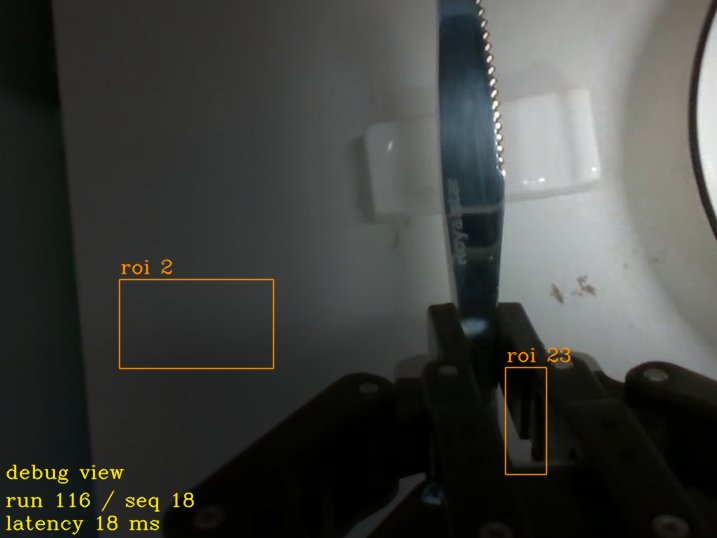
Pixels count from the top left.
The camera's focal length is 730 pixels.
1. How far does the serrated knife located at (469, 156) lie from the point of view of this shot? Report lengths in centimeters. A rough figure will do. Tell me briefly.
Roughly 18 centimetres.
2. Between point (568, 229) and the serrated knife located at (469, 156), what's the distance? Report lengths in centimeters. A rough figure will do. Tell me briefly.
About 8 centimetres.
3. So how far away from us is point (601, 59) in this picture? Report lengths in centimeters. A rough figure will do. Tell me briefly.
Close to 25 centimetres.
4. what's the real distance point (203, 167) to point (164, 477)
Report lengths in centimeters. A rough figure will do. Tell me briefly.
About 11 centimetres, straight-line.
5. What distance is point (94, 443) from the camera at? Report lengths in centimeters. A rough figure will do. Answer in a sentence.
I'd estimate 27 centimetres.
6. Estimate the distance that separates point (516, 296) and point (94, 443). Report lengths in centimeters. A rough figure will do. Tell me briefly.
16 centimetres or so.
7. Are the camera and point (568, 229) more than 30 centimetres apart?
no
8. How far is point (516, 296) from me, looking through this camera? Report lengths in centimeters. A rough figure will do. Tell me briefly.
25 centimetres or so.
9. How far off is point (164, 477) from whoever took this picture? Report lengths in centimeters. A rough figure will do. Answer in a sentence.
The camera is 27 centimetres from point (164, 477).
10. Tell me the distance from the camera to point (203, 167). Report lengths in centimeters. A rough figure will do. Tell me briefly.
Roughly 27 centimetres from the viewpoint.
